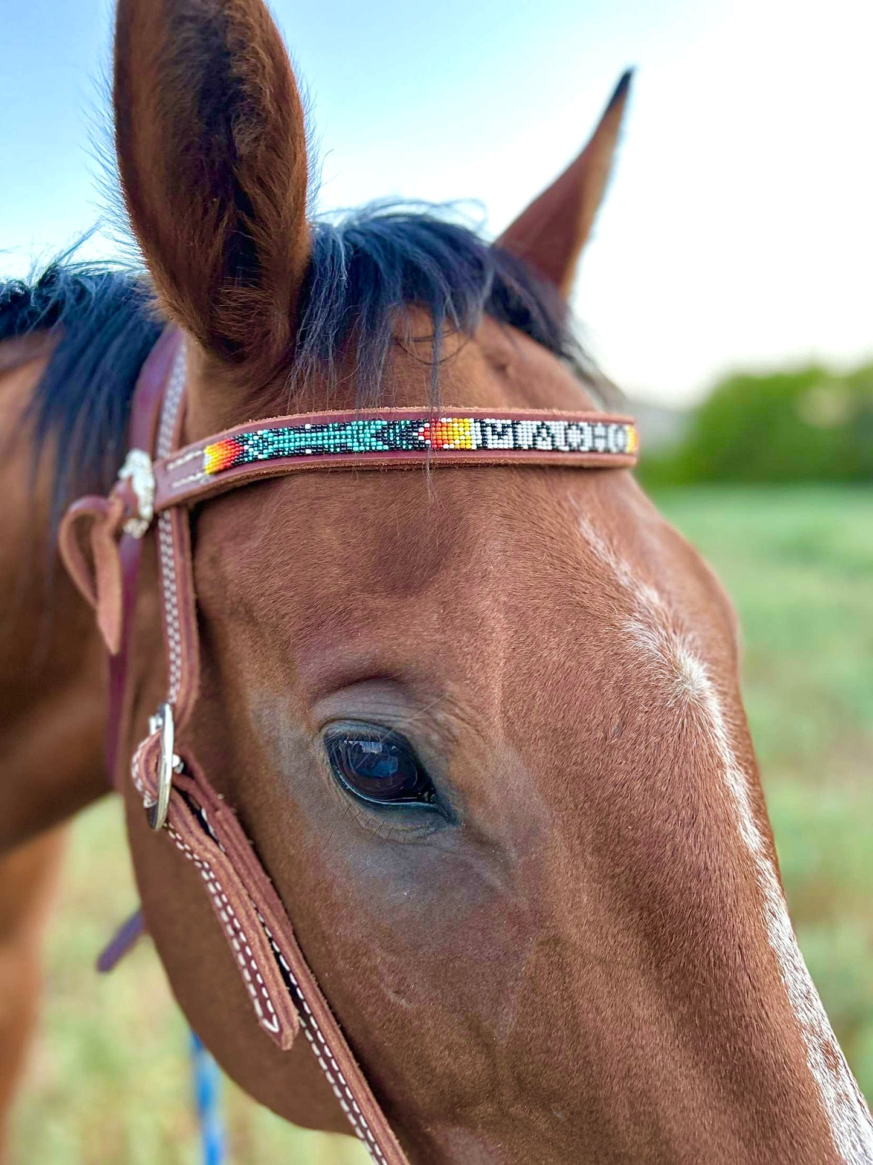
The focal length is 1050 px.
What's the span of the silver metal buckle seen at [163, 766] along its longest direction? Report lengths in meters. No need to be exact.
0.05 m.
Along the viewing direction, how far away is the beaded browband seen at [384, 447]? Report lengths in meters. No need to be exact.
0.38 m.
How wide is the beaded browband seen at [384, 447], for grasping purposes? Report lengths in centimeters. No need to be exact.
2 cm.
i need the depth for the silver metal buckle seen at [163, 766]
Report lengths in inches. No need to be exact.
16 in.
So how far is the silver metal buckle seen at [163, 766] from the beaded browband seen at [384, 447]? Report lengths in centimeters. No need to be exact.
15 cm.
